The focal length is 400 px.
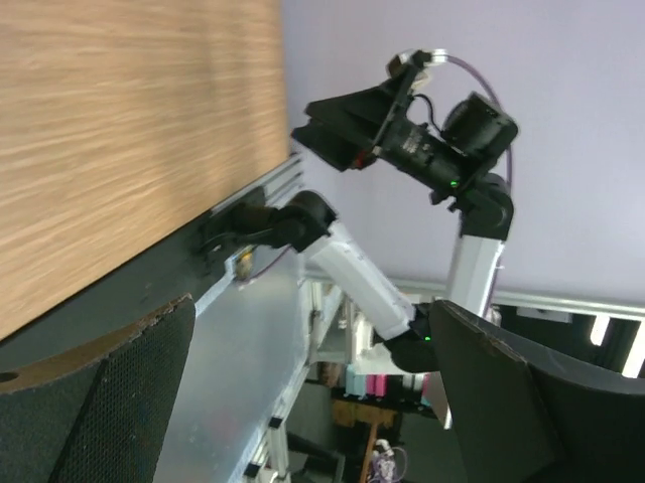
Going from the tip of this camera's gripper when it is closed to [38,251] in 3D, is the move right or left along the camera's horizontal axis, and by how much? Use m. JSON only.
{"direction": "left", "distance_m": 0.224}

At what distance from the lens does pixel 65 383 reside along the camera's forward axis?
0.071 m

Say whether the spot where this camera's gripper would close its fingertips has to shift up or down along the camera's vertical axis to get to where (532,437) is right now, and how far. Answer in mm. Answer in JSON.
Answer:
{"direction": "down", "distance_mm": 21}

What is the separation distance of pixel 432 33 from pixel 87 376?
0.782 m

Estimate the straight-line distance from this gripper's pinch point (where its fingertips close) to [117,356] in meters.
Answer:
0.074

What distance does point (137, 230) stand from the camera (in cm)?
41.8

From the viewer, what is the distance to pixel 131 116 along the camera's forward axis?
15.54 inches

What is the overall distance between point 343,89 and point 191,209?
43.2 cm

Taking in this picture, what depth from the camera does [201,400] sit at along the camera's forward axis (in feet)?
1.887

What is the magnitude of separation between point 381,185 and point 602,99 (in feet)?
1.370

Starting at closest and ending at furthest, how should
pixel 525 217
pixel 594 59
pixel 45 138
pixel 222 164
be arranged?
pixel 45 138, pixel 222 164, pixel 594 59, pixel 525 217

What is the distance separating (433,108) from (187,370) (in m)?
0.632

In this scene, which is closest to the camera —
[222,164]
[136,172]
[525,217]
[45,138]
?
[45,138]

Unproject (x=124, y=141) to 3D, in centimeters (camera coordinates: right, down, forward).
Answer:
(-19.7, -10.2, 38.9)

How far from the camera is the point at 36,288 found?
1.031 feet

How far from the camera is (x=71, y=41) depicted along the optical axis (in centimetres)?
32.2

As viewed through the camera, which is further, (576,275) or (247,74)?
(576,275)

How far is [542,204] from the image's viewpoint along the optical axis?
76.8 centimetres

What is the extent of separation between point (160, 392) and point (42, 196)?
0.276 meters

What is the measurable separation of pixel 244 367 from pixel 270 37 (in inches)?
23.23

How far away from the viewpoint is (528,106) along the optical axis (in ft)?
2.318

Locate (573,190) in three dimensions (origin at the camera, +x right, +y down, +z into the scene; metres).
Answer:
(0.475, -0.101, 0.743)

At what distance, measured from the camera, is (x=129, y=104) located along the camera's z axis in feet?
1.281

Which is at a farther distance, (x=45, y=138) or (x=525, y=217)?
(x=525, y=217)

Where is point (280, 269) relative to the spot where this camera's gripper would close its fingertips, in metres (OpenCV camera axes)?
(-0.088, 0.036, 0.697)

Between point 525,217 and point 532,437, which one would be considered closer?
point 532,437

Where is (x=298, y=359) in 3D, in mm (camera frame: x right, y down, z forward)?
(-65, 304, 1037)
